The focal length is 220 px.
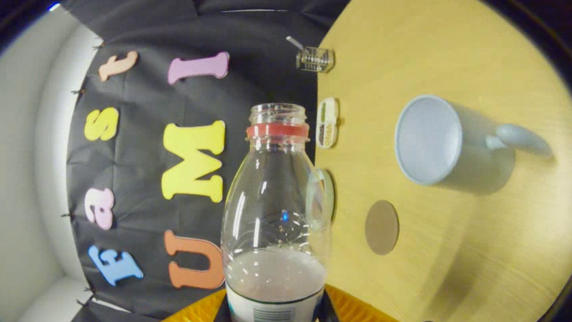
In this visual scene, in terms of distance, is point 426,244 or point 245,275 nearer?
point 245,275

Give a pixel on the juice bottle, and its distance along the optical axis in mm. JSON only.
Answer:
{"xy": [275, 240], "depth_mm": 92}

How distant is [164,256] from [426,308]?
1059mm

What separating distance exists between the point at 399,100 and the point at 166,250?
3.531 ft

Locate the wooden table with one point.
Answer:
[480,273]

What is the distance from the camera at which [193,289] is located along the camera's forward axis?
2.687 ft

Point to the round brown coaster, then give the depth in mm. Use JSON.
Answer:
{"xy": [381, 228], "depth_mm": 321}

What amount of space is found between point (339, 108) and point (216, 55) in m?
0.721

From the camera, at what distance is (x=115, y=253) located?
2.744 feet

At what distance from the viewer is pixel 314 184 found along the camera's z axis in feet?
0.347

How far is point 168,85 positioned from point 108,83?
48.3 centimetres

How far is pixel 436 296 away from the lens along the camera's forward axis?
0.158 m

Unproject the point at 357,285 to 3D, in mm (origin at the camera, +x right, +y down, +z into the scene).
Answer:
(142, 260, 338)

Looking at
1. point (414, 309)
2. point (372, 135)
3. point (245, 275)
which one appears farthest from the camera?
point (372, 135)

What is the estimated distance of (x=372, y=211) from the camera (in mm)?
357

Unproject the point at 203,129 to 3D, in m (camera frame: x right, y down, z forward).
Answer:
(-0.342, -0.163, 0.881)

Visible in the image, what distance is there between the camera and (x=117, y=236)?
2.791ft

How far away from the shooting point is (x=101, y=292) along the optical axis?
0.793m

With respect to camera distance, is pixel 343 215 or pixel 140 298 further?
pixel 140 298

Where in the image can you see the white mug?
(440, 143)

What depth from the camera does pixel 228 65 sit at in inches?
35.64
